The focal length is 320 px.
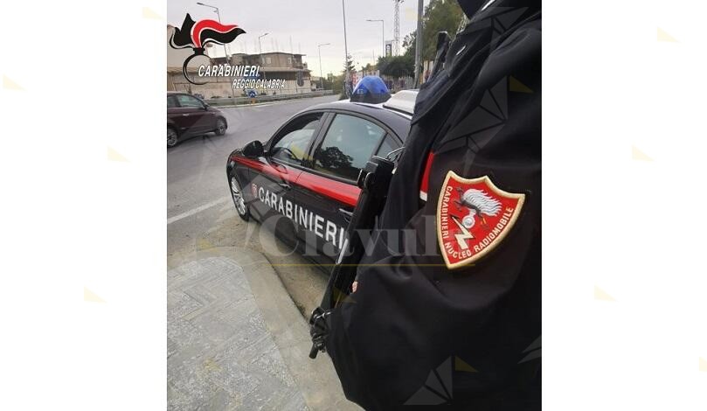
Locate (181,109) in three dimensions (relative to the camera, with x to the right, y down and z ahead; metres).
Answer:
(-4.40, -2.45, 8.30)

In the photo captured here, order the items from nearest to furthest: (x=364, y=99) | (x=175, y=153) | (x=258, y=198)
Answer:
(x=364, y=99), (x=258, y=198), (x=175, y=153)

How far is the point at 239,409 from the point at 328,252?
1063 millimetres

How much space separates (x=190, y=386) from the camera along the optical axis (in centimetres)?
171

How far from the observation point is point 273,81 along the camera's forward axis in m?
11.6

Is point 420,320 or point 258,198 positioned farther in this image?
point 258,198

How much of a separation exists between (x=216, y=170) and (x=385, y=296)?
613cm

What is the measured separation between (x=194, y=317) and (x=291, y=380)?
901 millimetres

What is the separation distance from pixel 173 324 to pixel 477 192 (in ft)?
7.45

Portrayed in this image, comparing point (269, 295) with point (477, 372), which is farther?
point (269, 295)

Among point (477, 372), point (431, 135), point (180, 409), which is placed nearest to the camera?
point (477, 372)

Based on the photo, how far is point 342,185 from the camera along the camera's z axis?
6.91 feet

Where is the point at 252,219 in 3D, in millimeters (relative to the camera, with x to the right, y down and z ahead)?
(-1150, 154, 3678)

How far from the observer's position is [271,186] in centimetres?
286

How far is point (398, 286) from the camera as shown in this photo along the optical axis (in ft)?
2.09

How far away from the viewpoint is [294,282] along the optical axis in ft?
8.72

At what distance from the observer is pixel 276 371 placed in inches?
71.0

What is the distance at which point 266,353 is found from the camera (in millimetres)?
1922

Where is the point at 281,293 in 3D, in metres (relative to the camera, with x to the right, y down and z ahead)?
(-0.55, 0.68, 2.50)

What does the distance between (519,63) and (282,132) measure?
259 centimetres

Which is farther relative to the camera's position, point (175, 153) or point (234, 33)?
point (175, 153)

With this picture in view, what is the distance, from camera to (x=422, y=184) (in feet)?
2.50

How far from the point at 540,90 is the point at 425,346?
48 centimetres
